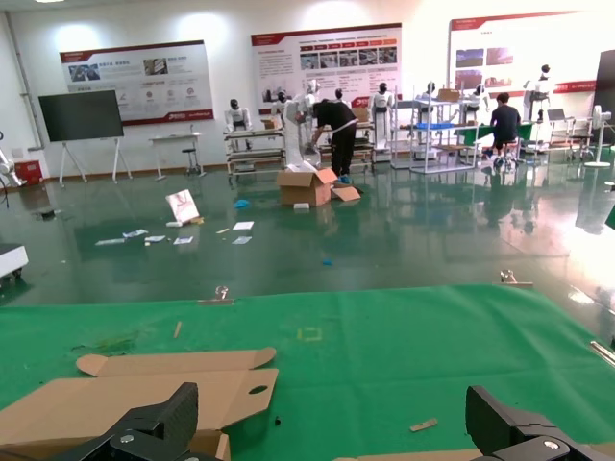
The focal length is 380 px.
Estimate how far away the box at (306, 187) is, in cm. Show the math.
Real span ≈ 62.2 cm
Opposite edges: (281, 189), (330, 186)
Apparent span = √((330 - 281)² + (189 - 186)²) = 49 px
Distance from the camera = focal length × real span / apparent span = 380 × 62.2 / 49 = 482.4 cm
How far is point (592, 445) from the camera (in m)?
0.388
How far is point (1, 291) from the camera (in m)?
2.798
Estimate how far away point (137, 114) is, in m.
6.079
